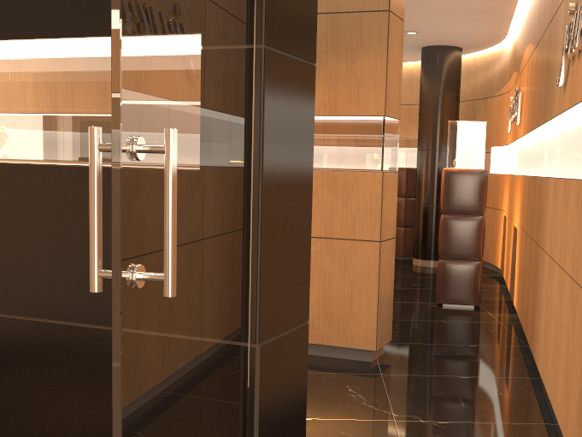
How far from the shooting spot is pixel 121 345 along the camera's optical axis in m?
1.42

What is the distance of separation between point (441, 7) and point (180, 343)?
7670mm

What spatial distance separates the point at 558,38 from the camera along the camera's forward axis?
16.6 ft

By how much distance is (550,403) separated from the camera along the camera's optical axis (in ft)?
15.6

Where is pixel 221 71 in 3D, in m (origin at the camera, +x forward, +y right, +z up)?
(1.93, -0.17, 0.37)

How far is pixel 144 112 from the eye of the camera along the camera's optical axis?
1481 millimetres

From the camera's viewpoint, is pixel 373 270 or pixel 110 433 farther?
pixel 373 270

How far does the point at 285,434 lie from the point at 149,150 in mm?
1355

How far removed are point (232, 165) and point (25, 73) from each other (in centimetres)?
94

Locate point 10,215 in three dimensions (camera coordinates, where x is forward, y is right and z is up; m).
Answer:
(2.61, -0.94, 0.01)

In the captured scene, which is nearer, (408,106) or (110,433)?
(110,433)

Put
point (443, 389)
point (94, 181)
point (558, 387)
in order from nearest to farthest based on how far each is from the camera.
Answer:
point (94, 181), point (558, 387), point (443, 389)

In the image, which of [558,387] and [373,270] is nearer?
[558,387]

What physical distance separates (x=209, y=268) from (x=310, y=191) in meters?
0.77

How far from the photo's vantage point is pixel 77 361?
2536 mm

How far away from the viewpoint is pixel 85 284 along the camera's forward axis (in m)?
2.51

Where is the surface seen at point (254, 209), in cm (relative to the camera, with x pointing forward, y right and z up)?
(225, -11, 2)

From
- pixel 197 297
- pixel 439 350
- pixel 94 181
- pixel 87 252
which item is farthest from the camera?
pixel 439 350

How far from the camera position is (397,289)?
364 inches

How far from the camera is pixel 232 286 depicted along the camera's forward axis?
208cm

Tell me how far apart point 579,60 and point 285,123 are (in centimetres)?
237

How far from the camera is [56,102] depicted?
251cm

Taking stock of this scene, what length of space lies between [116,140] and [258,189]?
2.86ft
